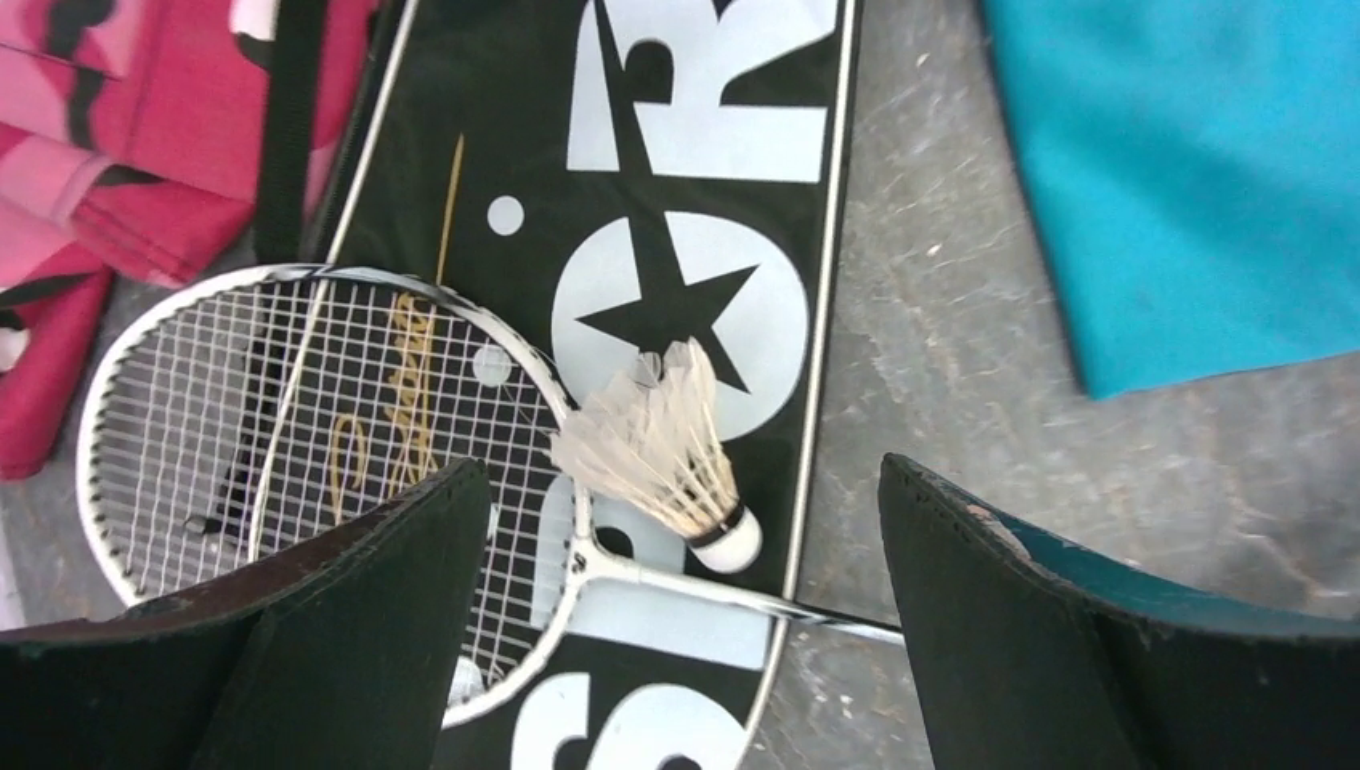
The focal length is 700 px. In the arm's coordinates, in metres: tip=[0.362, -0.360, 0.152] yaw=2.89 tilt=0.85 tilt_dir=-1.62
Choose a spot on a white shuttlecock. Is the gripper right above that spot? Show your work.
White shuttlecock: at (635, 441)
Spot straight below the gripper: (758, 418)
Error right in the picture: about -0.034 m
Error up in the picture: about -0.004 m
Picture right, in the arm's axes = (cos(yaw), sin(yaw)) = (cos(2.89), sin(2.89)) = (-0.969, 0.249)
Picture up, in the arm's axes = (-sin(yaw), cos(yaw)) = (-0.249, -0.969)
Move = error right * picture right + error up * picture up = -0.034 * (-0.969, 0.249) + (-0.004) * (-0.249, -0.969) = (0.034, -0.005) m
Target = tip + move = (0.362, -0.360) + (0.034, -0.005) = (0.396, -0.365) m
Length of the move = sqrt(0.034^2 + (-0.005)^2) = 0.034 m
Lined up (within 0.02 m)? 0.034 >= 0.02, so no
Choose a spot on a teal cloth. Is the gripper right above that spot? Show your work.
Teal cloth: at (1182, 100)
Spot straight below the gripper: (758, 418)
Error right in the picture: about 0.144 m
Error up in the picture: about 0.109 m
Picture right, in the arm's axes = (cos(yaw), sin(yaw)) = (cos(2.89), sin(2.89)) = (-0.969, 0.249)
Picture up, in the arm's axes = (-sin(yaw), cos(yaw)) = (-0.249, -0.969)
Move = error right * picture right + error up * picture up = 0.144 * (-0.969, 0.249) + 0.109 * (-0.249, -0.969) = (-0.167, -0.070) m
Target = tip + move = (0.362, -0.360) + (-0.167, -0.070) = (0.195, -0.430) m
Length of the move = sqrt((-0.167)^2 + (-0.070)^2) = 0.181 m
Lined up (within 0.02 m)? 0.181 >= 0.02, so no
